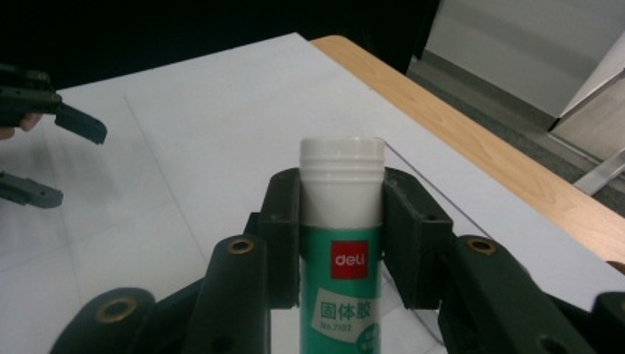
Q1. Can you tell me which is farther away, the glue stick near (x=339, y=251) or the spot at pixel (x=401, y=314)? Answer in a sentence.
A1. The spot at pixel (x=401, y=314) lies farther out.

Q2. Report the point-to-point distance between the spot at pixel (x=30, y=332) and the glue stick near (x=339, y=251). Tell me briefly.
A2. Roughly 26.7 cm.

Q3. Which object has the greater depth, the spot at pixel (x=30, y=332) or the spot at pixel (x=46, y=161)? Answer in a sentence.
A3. The spot at pixel (x=46, y=161) sits farther back.

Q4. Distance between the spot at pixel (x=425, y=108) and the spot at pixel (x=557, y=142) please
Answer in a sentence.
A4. It's about 130.8 cm.

